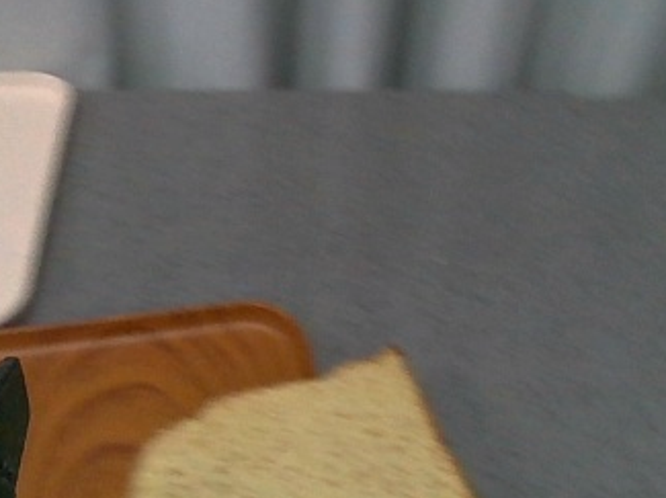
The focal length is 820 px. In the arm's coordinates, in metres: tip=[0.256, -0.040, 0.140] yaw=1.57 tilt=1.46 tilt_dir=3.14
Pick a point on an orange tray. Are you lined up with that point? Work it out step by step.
Orange tray: at (113, 380)
Spot straight below the gripper: below the picture
Error right in the picture: about -0.089 m
Error up in the picture: about 0.220 m
Picture right, in the arm's axes = (cos(yaw), sin(yaw)) = (cos(1.57), sin(1.57)) = (0.001, 1.000)
Picture up, in the arm's axes = (-sin(yaw), cos(yaw)) = (-1.000, 0.001)
Move = error right * picture right + error up * picture up = -0.089 * (0.001, 1.000) + 0.220 * (-1.000, 0.001) = (-0.220, -0.089) m
Goal = tip + move = (0.256, -0.040) + (-0.220, -0.089) = (0.036, -0.129) m
Length of the move = sqrt((-0.220)^2 + (-0.089)^2) = 0.237 m
Lined up (within 0.02 m)? 0.237 >= 0.02, so no
